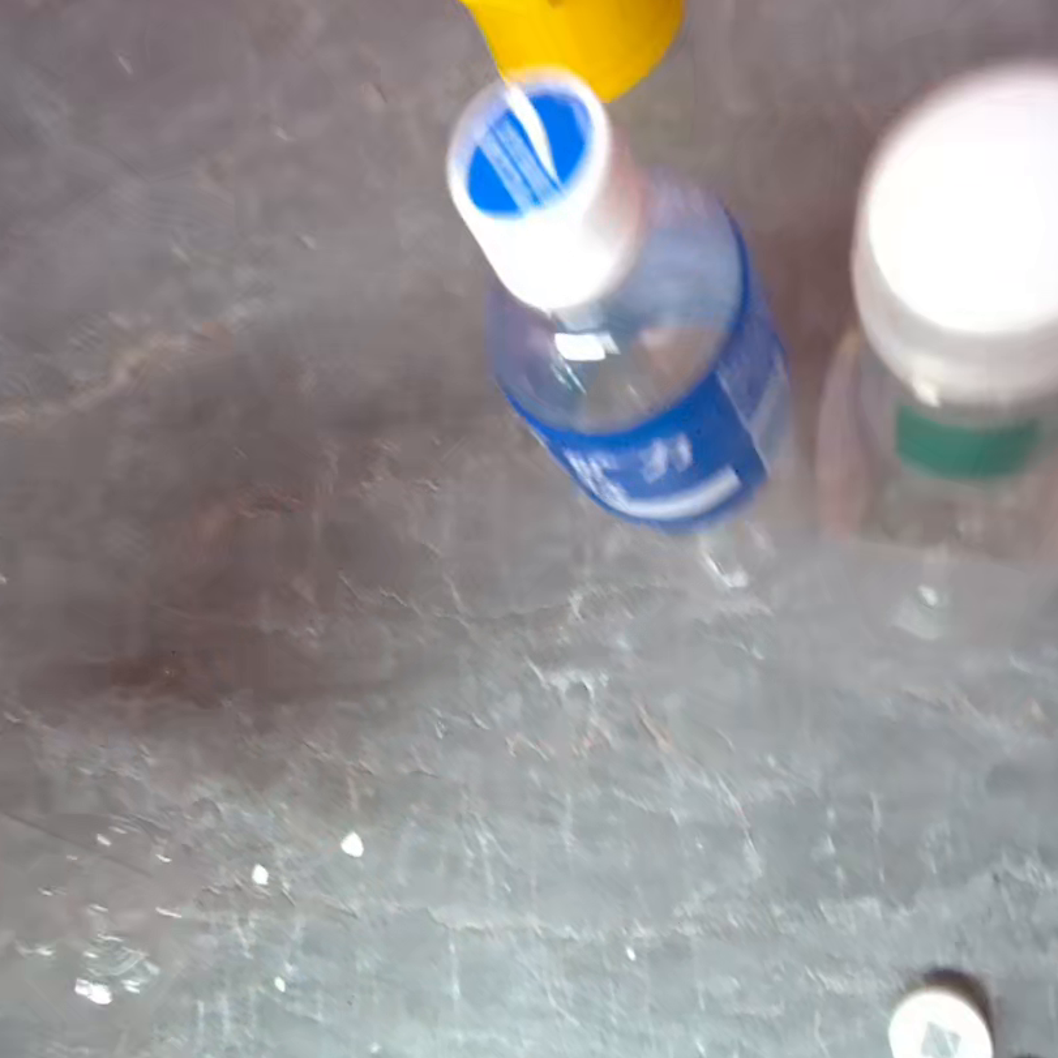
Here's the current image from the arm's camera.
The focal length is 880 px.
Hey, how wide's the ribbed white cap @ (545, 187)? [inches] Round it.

1 in

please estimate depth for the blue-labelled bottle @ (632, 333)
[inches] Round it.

7 in

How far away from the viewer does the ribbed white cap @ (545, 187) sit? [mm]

149 mm

